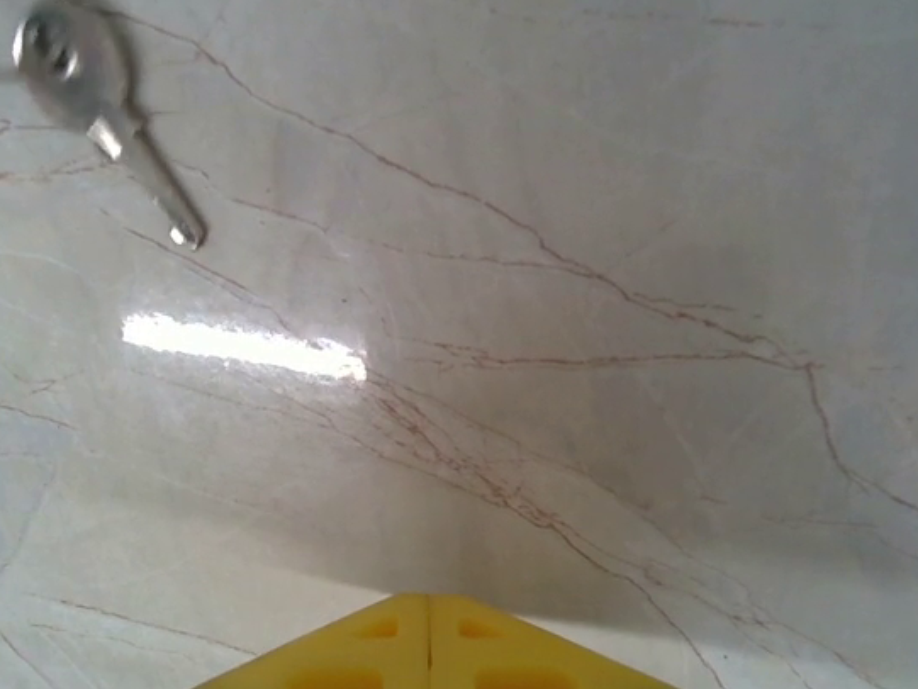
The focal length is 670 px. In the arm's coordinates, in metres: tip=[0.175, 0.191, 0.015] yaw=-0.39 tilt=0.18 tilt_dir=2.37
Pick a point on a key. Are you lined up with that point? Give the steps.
Key: pixel (70, 55)
Going straight down, the gripper lands at: (436, 592)
Offset right in the image ≈ -0.042 m
Offset up in the image ≈ 0.074 m
Image right, in the arm's axes = (cos(yaw), sin(yaw)) = (cos(-0.39), sin(-0.39)) = (0.925, -0.380)
Image up, in the arm's axes = (-sin(yaw), cos(yaw)) = (0.380, 0.925)
Move = offset right * image right + offset up * image up = -0.042 * (0.925, -0.380) + 0.074 * (0.380, 0.925) = (-0.011, 0.084) m
New position = tip + move = (0.175, 0.191) + (-0.011, 0.084) = (0.164, 0.275) m
Distance to move = sqrt((-0.011)^2 + 0.084^2) = 0.085 m
Lined up (within 0.02 m)? 0.085 >= 0.02, so no
